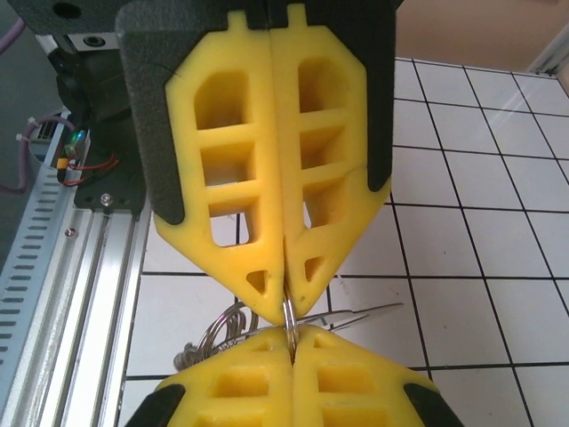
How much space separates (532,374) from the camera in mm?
377

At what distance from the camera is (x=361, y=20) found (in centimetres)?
7.1

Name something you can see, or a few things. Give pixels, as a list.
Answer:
- keyring [289, 313]

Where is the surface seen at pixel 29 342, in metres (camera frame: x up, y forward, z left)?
(-0.114, 0.316, 0.231)

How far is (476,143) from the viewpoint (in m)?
0.542

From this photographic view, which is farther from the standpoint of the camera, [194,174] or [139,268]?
[139,268]

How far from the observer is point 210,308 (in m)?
0.357

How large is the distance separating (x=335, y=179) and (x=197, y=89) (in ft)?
0.115

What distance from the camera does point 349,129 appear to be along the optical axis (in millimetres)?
77

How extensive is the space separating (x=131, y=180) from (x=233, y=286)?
0.370 metres

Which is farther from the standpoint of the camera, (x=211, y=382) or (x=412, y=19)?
(x=412, y=19)

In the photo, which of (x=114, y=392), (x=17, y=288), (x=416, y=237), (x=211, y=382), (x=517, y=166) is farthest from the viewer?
(x=517, y=166)

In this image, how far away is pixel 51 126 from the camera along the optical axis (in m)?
0.429

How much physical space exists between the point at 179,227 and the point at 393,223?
0.405 meters

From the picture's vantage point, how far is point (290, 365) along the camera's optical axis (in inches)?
2.77

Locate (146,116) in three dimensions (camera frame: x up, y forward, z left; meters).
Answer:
(0.019, 0.065, 0.026)

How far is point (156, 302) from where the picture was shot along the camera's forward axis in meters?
0.351

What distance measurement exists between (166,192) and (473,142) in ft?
1.899
